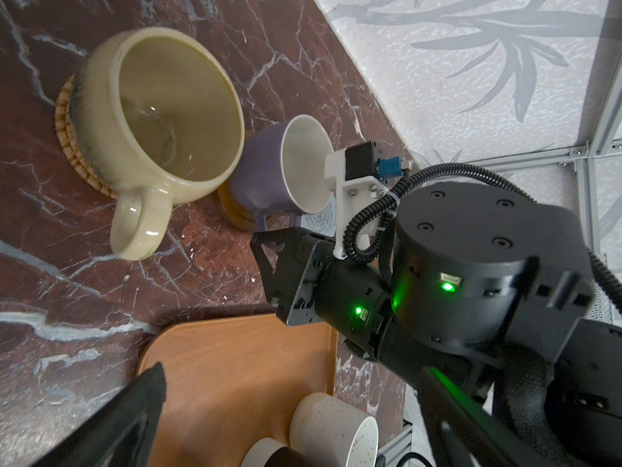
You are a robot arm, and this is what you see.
Question: How far from the camera would you say the smooth brown coaster at 236,208 is? Roughly is fine.
Answer: 28 centimetres

Question: depth from camera for the beige cup at 161,121
Roughly is fine.
Answer: 22 centimetres

Question: How far into the scene is the lavender cup at 262,178, counting from the camera? Roughly is fine.
Answer: 24 centimetres

Question: Is the spot at pixel 478,192 more remote from the camera than the spot at pixel 114,380? True or false?
Answer: false

Question: How far away from the viewer does the spot at pixel 117,92 sit? Roughly is fine.
Answer: 12 centimetres

Question: I need the actual distance from the smooth brown coaster at 236,208 to the beige cup at 161,121, not the on-screen one. Roughly is fine.
Answer: 10 centimetres

Question: Depth reading at the spot at pixel 506,48? Roughly is fine.
Answer: 51 centimetres

